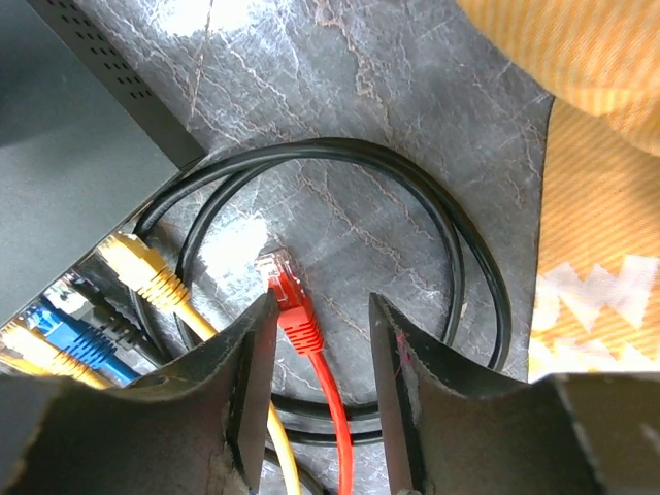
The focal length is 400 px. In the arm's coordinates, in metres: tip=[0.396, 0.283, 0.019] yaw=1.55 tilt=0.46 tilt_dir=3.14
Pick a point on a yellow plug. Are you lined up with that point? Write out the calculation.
Yellow plug: at (138, 265)
Where the gripper would land: (323, 291)
Gap right in the picture ≈ -0.063 m
Gap up in the picture ≈ 0.019 m
Picture right, in the arm's axes = (cos(yaw), sin(yaw)) = (cos(1.55), sin(1.55)) = (0.021, 1.000)
Picture up, in the arm's axes = (-sin(yaw), cos(yaw)) = (-1.000, 0.021)
Move = gap right × picture right + gap up × picture up = -0.063 × (0.021, 1.000) + 0.019 × (-1.000, 0.021) = (-0.020, -0.063) m
Goal = tip + move = (0.396, 0.283) + (-0.020, -0.063) = (0.376, 0.220) m
Distance to move = √((-0.020)² + (-0.063)²) = 0.066 m
Lined up (within 0.02 m)? 0.066 ≥ 0.02, so no
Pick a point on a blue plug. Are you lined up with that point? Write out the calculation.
Blue plug: at (69, 334)
Where the gripper would land: (323, 291)
Gap right in the picture ≈ -0.095 m
Gap up in the picture ≈ -0.011 m
Picture right, in the arm's axes = (cos(yaw), sin(yaw)) = (cos(1.55), sin(1.55)) = (0.021, 1.000)
Picture up, in the arm's axes = (-sin(yaw), cos(yaw)) = (-1.000, 0.021)
Move = gap right × picture right + gap up × picture up = -0.095 × (0.021, 1.000) + (-0.011) × (-1.000, 0.021) = (0.009, -0.095) m
Goal = tip + move = (0.396, 0.283) + (0.009, -0.095) = (0.405, 0.188) m
Distance to move = √(0.009² + (-0.095)²) = 0.095 m
Lined up (within 0.02 m)? 0.095 ≥ 0.02, so no
